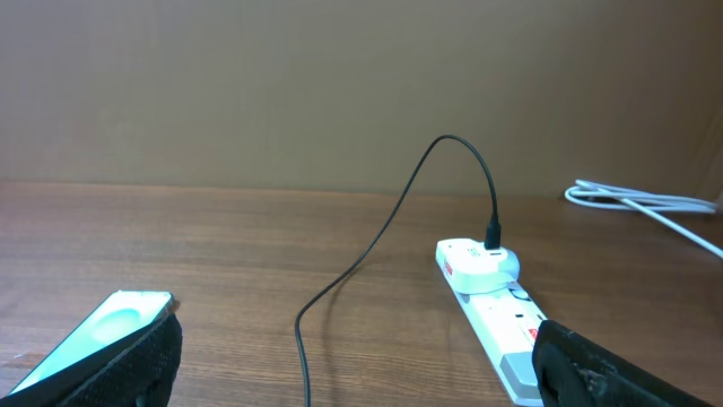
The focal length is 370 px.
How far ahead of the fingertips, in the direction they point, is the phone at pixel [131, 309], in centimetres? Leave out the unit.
20.9

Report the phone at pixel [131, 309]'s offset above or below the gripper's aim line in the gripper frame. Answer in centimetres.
17.3 down

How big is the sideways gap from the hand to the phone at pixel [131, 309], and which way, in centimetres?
22.4 left

